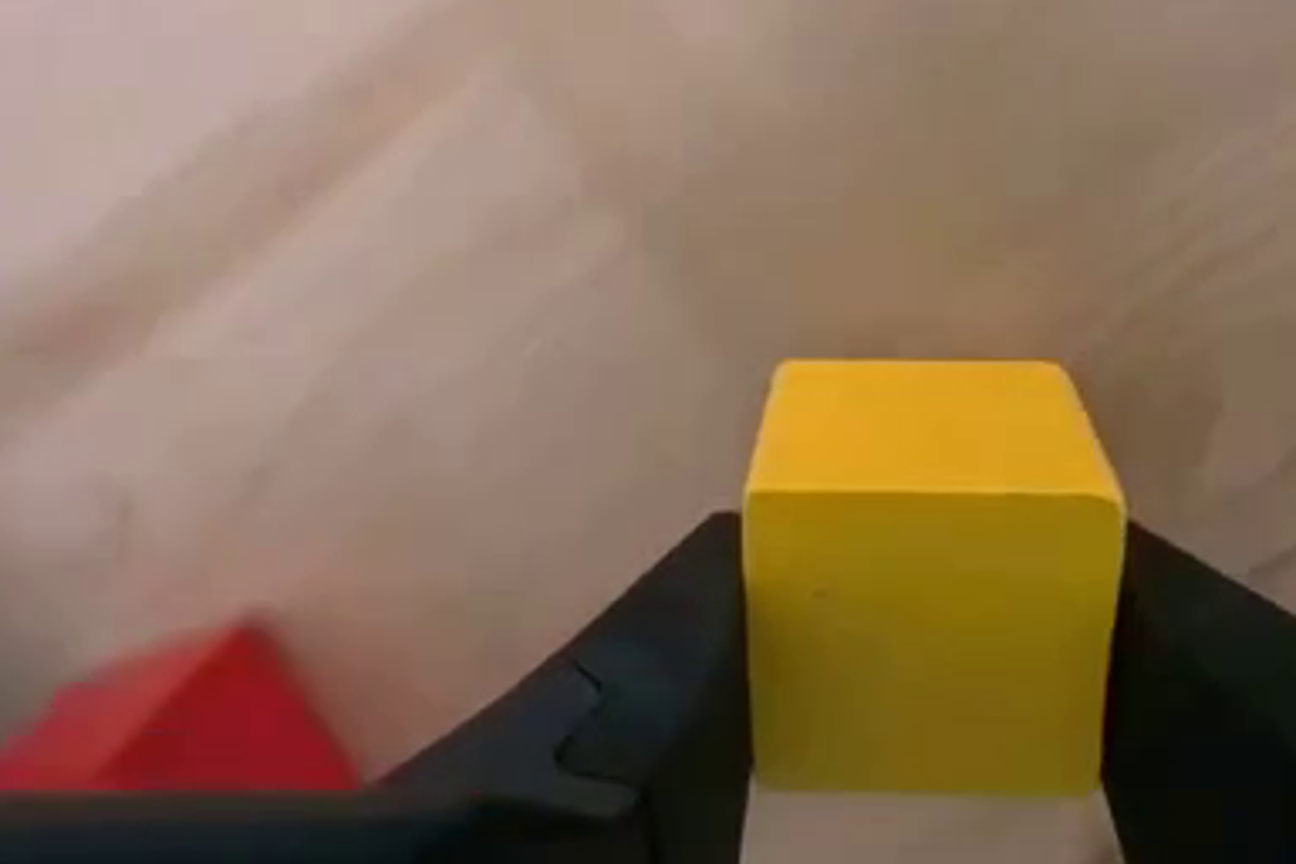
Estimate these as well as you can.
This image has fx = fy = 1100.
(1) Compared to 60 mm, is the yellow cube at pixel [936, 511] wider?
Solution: No
